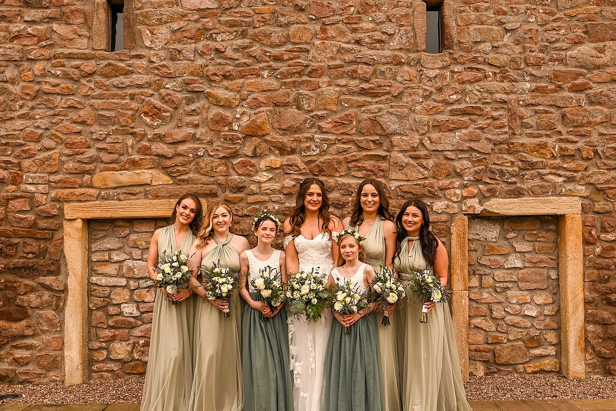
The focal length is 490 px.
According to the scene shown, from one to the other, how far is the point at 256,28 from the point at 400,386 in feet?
13.1

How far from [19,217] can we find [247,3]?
3468mm

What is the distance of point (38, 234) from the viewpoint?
5340 mm

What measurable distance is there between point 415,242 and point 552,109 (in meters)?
2.56

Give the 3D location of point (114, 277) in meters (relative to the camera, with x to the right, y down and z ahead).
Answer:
(-2.16, 0.80, 5.44)

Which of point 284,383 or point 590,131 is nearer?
point 284,383

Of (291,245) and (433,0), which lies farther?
(433,0)

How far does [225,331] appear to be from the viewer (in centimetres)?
434

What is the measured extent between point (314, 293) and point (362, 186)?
116 cm

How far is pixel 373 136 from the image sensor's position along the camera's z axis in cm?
549

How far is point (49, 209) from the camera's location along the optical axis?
5.35m

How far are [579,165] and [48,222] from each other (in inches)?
232

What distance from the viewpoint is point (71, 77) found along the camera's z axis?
539cm

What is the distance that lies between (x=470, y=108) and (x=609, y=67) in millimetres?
1653

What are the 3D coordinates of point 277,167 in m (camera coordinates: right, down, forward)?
(-0.33, -0.42, 5.44)

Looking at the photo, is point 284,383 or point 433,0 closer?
point 284,383

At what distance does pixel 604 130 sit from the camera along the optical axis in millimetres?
5583

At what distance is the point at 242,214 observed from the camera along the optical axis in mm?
5416

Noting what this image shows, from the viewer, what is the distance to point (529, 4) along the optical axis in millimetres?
5598

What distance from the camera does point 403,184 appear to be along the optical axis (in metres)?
5.47

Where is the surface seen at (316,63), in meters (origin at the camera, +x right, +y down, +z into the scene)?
(0.10, -1.59, 5.50)
